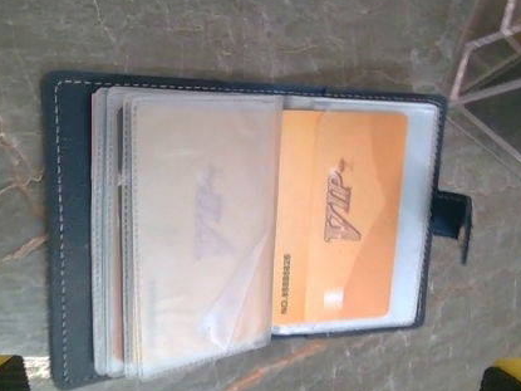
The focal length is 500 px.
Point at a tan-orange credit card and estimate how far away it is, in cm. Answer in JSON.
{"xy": [342, 228], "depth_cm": 19.8}
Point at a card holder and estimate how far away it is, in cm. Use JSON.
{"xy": [78, 247], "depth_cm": 15.5}
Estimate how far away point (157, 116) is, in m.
0.153
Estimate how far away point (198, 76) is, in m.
0.170
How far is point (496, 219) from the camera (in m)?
0.284
